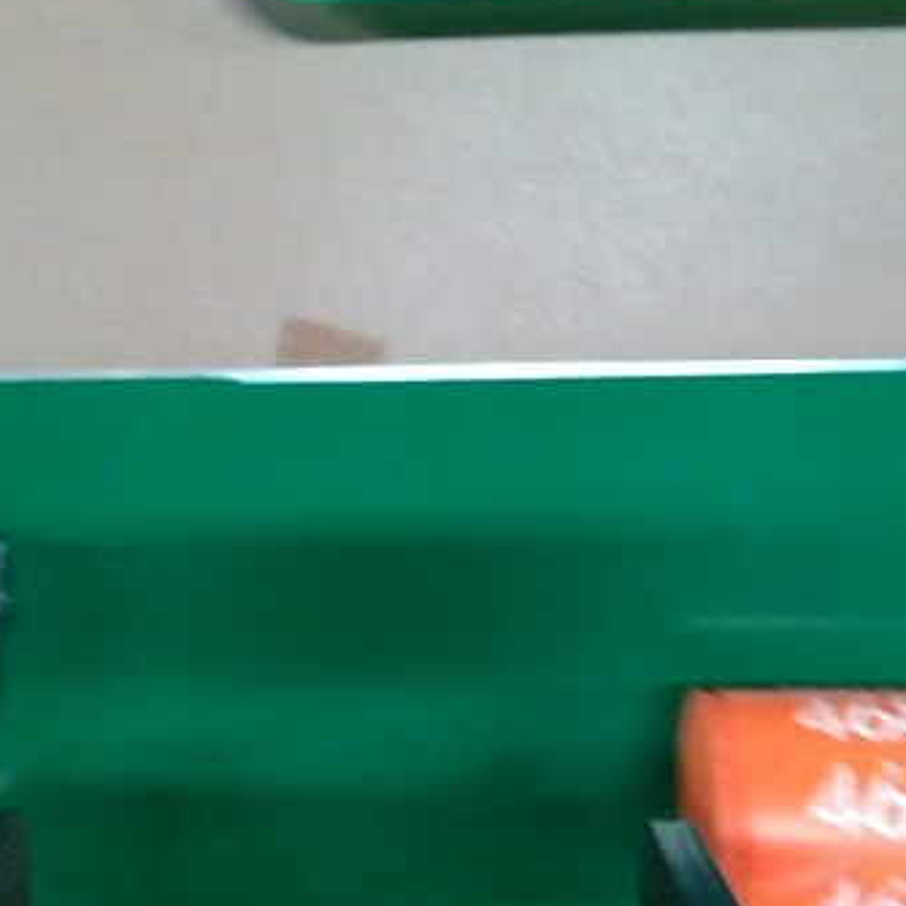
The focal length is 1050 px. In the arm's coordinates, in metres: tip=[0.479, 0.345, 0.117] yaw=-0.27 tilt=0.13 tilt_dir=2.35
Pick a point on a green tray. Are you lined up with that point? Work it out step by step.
Green tray: at (355, 647)
Spot straight below the gripper: (387, 737)
Gap right in the picture: about -0.006 m
Gap up in the picture: about 0.019 m
Picture right, in the arm's axes = (cos(yaw), sin(yaw)) = (cos(-0.27), sin(-0.27)) = (0.964, -0.267)
Picture up, in the arm's axes = (-sin(yaw), cos(yaw)) = (0.267, 0.964)
Move = gap right * picture right + gap up * picture up = -0.006 * (0.964, -0.267) + 0.019 * (0.267, 0.964) = (-0.001, 0.020) m
Goal = tip + move = (0.479, 0.345) + (-0.001, 0.020) = (0.478, 0.365) m
Length of the move = sqrt((-0.001)^2 + 0.020^2) = 0.02002 m
Lined up (within 0.02 m)? 0.02002 >= 0.02, so no
